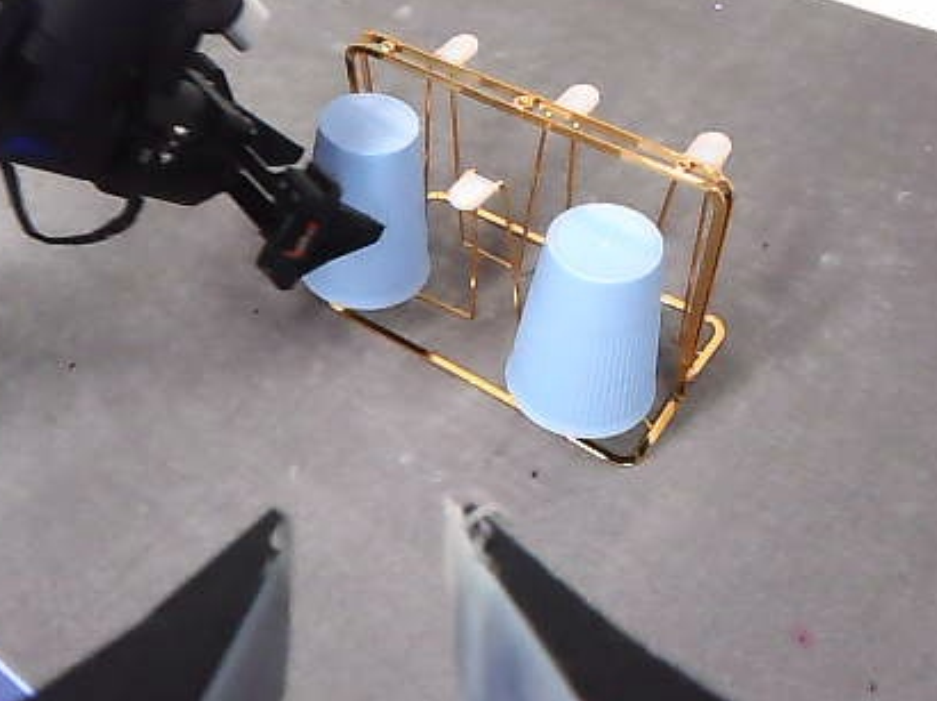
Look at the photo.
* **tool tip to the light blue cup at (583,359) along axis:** 36.2 cm
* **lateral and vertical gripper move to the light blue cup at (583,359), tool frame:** right 9.7 cm / down 12.2 cm
